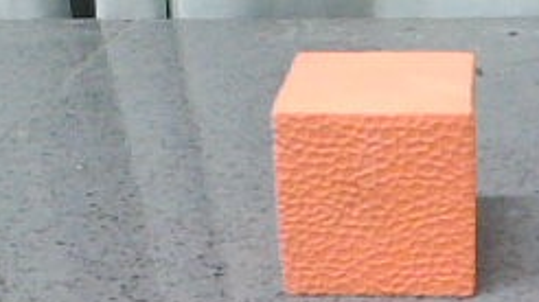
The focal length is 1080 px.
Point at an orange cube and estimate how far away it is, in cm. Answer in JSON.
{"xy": [380, 176], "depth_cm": 31.5}
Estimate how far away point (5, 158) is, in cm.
44.8
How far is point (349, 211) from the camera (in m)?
0.321
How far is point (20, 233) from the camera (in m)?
0.382
